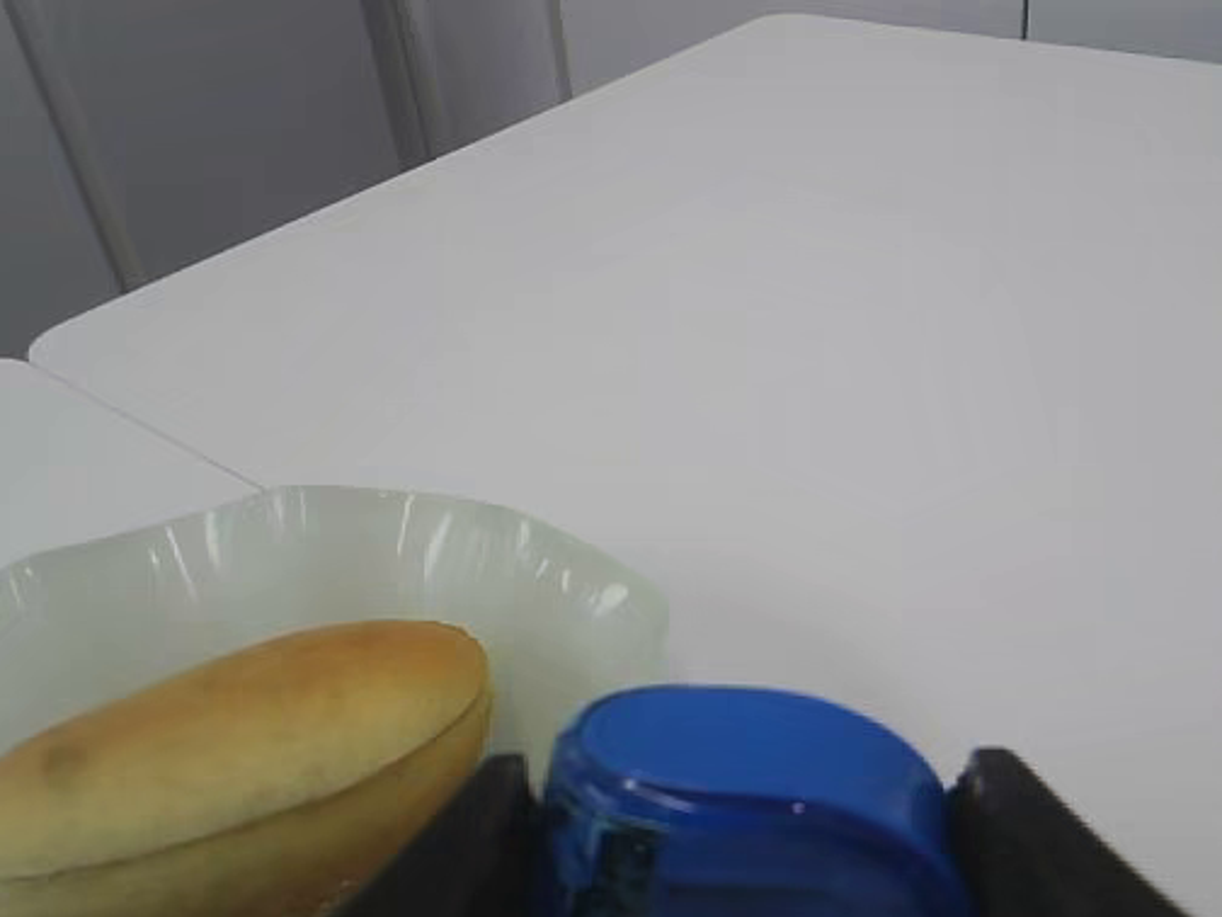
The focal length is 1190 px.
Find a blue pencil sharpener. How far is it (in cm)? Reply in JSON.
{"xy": [755, 915], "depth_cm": 10.1}
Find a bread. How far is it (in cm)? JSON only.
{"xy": [178, 830], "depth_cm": 24.8}
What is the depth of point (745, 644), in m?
0.359
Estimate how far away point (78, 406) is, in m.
0.514
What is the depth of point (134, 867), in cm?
24.6
